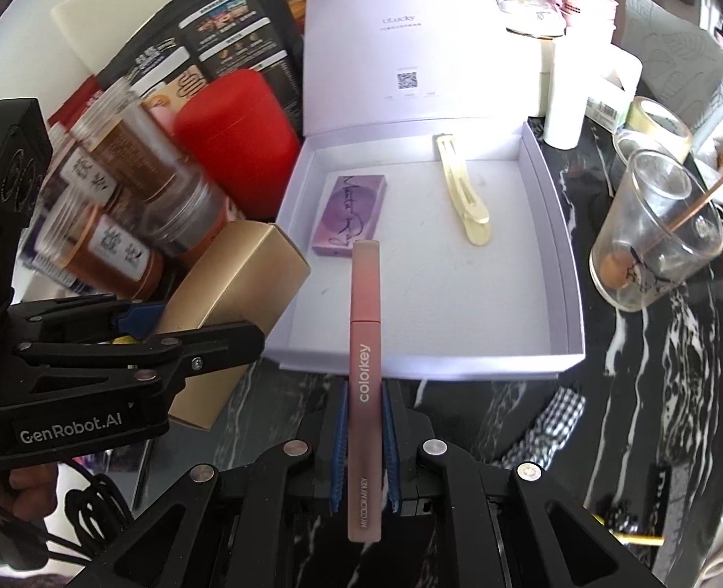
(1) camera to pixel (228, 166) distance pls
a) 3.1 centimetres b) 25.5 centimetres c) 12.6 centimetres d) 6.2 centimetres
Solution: b) 25.5 centimetres
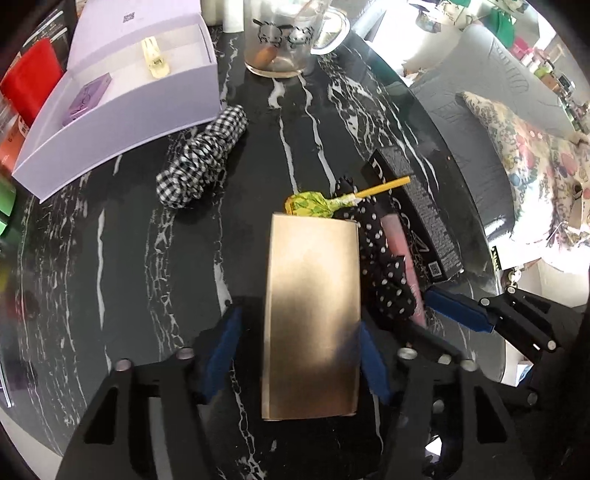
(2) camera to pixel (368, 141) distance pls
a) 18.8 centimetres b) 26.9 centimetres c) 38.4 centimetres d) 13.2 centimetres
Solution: a) 18.8 centimetres
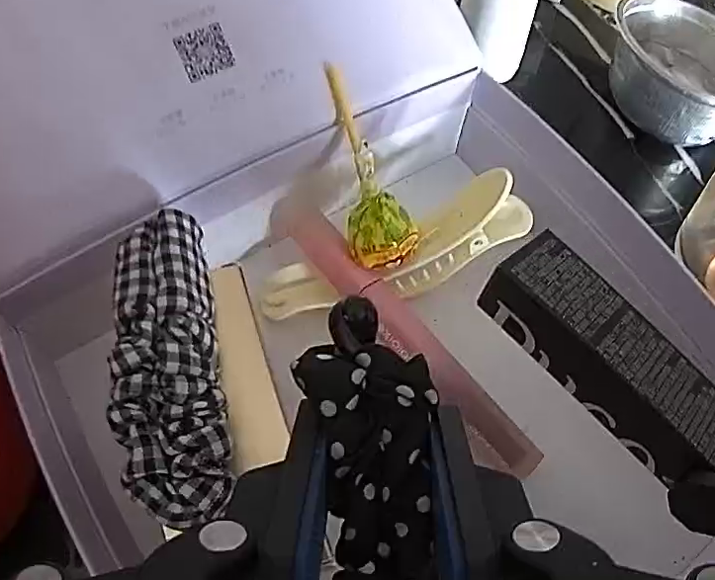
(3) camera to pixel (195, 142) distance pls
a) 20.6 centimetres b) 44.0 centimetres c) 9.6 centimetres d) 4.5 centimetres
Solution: a) 20.6 centimetres
